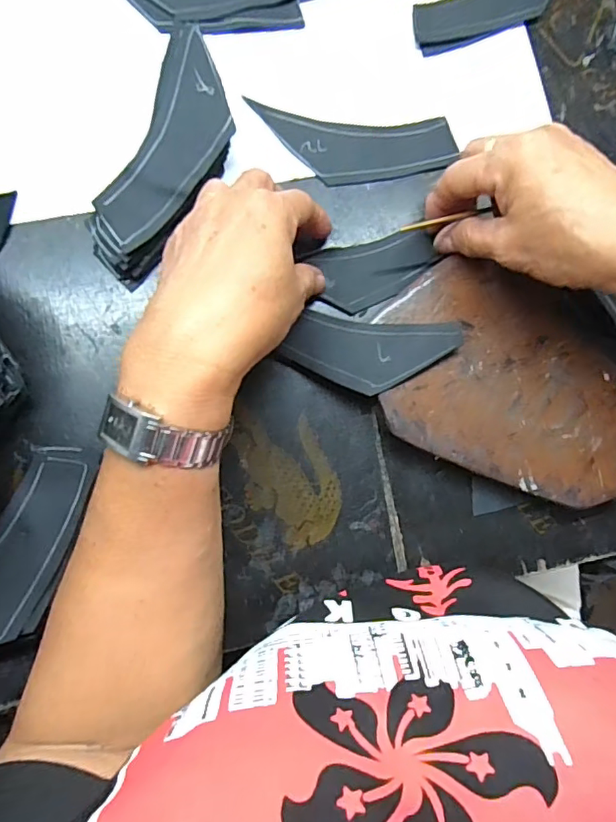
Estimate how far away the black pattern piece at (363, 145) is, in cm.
33.9
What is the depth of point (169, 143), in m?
0.293
